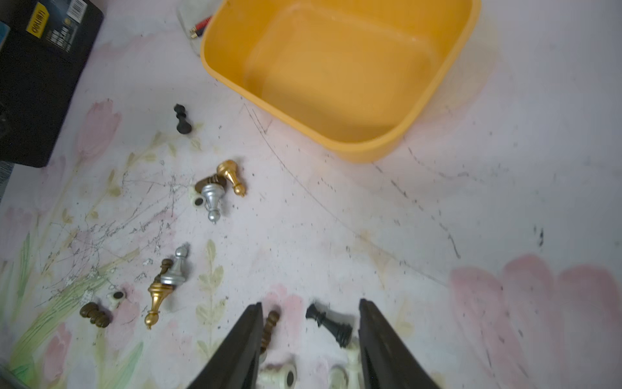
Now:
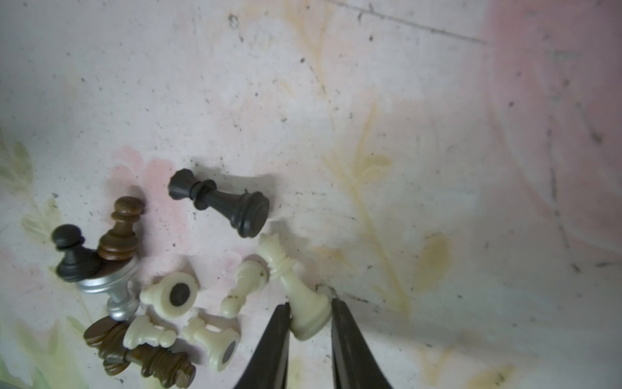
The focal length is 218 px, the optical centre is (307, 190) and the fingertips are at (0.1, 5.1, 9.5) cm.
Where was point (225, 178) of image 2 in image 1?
[329, 311]
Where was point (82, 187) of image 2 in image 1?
[245, 298]
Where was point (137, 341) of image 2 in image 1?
out of view
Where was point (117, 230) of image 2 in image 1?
[266, 328]
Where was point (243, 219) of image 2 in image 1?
[344, 338]
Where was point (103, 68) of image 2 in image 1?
[282, 248]
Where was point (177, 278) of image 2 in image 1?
[289, 368]
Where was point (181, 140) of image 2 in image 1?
[310, 289]
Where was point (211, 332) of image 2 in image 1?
out of view
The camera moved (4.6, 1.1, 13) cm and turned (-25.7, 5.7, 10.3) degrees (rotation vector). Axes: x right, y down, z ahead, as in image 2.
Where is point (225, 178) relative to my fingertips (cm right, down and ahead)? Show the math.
Same point in image 1: (329, 311)
Lens distortion: small
Corrected for the turn = (329, 311) rotated by (25.7, -5.7, -10.3) degrees = (316, 200)
Parallax in x = 316 - 225 = 91 px
Pixels from centre = 316 - 307 = 9 px
Depth = (focal length · move right - pixels from centre · move ahead) / parallax = (218 · 4.6 - 9 · 13) / 91 = (1002.8 - 117) / 91 = 885.8 / 91 = 9.7 cm
Right of the camera = (x - centre x) · depth / focal length = (225 - 307) · 9.7 / 218 = -3.6 cm
Down from the camera = (y - centre y) · depth / focal length = (178 - 190) · 9.7 / 218 = -0.5 cm
Offset = (right, down, depth) - fingertips = (-3.6, -0.5, 9.7) - (0.1, 5.1, 9.5) = (-3.7, -5.6, 0.2) cm
Between the fingers? no
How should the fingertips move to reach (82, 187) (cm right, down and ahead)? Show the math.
Same point in image 1: (245, 298)
Lens distortion: small
Corrected for the turn = (245, 298) rotated by (25.7, -5.7, -10.3) degrees = (240, 204)
Parallax in x = 240 - 82 = 158 px
Pixels from centre = 240 - 307 = -67 px
Depth = (focal length · move right - pixels from centre · move ahead) / parallax = (218 · 4.6 - (-67) · 13) / 158 = (1002.8 - (-871)) / 158 = 1873.8 / 158 = 11.9 cm
Right of the camera = (x - centre x) · depth / focal length = (82 - 307) · 11.9 / 218 = -12.3 cm
Down from the camera = (y - centre y) · depth / focal length = (187 - 190) · 11.9 / 218 = -0.2 cm
Offset = (right, down, depth) - fingertips = (-12.3, -0.2, 11.9) - (0.1, 5.1, 9.5) = (-12.4, -5.3, 2.4) cm
Between the fingers? no
